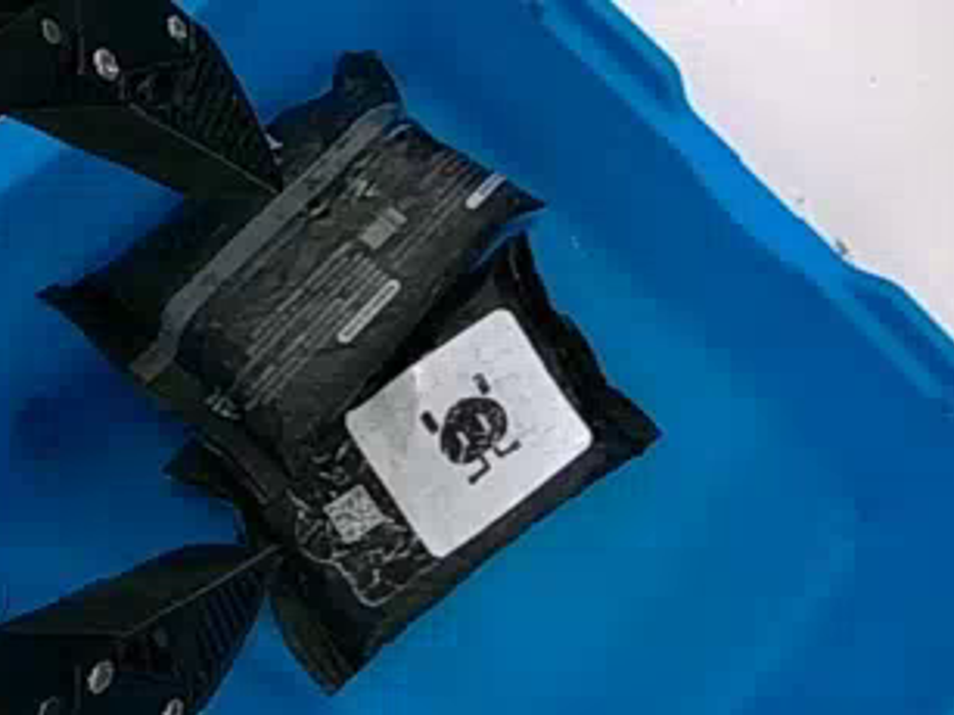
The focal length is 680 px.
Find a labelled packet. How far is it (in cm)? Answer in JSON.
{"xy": [265, 299], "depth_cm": 19.0}
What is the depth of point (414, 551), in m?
0.21
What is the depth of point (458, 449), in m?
0.21
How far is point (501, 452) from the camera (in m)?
0.22
